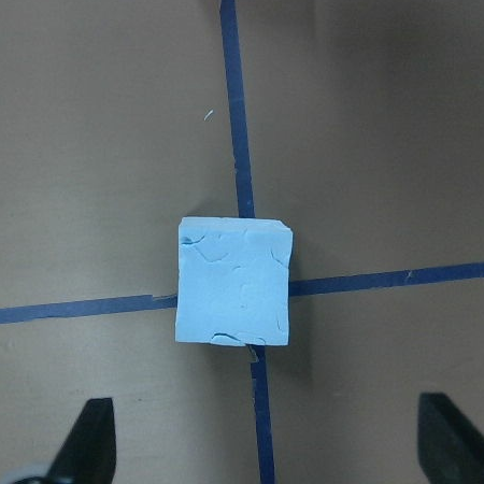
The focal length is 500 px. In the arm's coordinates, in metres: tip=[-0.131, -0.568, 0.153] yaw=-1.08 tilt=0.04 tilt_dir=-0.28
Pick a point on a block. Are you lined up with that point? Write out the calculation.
Block: pixel (232, 258)
Spot straight below the gripper: (244, 323)
Offset right in the image ≈ -0.005 m
Offset up in the image ≈ 0.033 m
Image right, in the arm's axes = (cos(yaw), sin(yaw)) = (cos(-1.08), sin(-1.08)) = (0.471, -0.882)
Image up, in the arm's axes = (-sin(yaw), cos(yaw)) = (0.882, 0.471)
Move = offset right · image right + offset up · image up = -0.005 · (0.471, -0.882) + 0.033 · (0.882, 0.471) = (0.027, 0.020) m
Goal = tip + move = (-0.131, -0.568) + (0.027, 0.020) = (-0.104, -0.548) m
Distance to move = √(0.027² + 0.020²) = 0.034 m
Lined up (within 0.02 m)? 0.034 ≥ 0.02, so no
